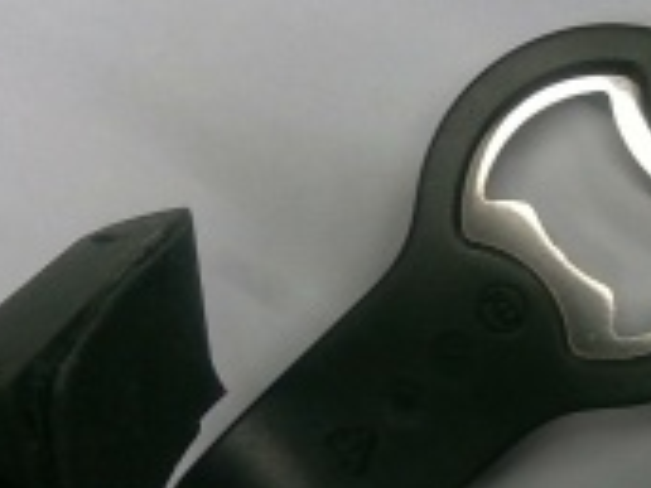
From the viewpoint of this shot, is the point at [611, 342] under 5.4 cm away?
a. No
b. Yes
a
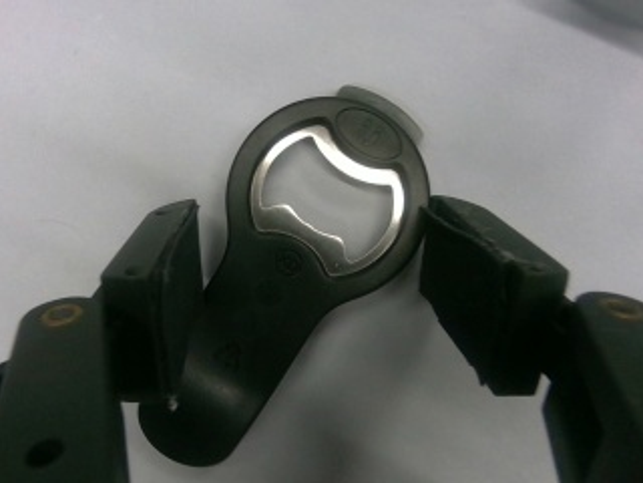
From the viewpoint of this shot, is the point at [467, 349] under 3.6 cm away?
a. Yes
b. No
b
